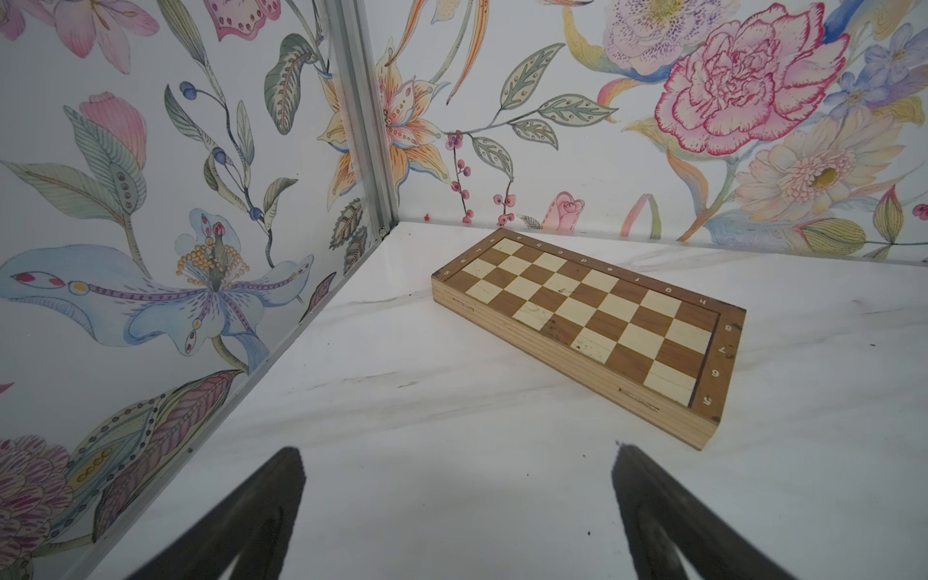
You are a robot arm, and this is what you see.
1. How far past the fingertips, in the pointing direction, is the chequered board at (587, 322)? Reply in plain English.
15.6 centimeters ahead.
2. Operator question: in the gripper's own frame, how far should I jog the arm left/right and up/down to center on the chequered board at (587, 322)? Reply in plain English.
Move 10.2 centimeters to the right and 5.5 centimeters down.
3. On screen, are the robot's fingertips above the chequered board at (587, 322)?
No.
